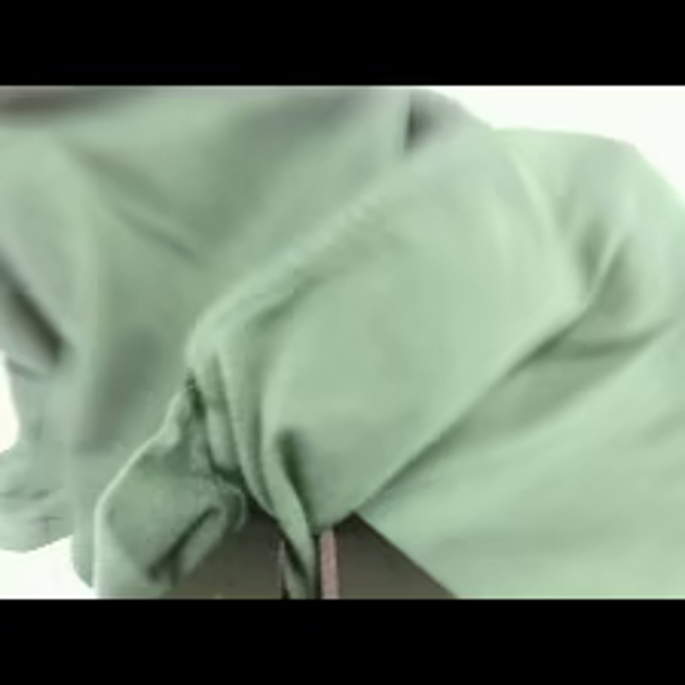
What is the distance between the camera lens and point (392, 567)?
145mm
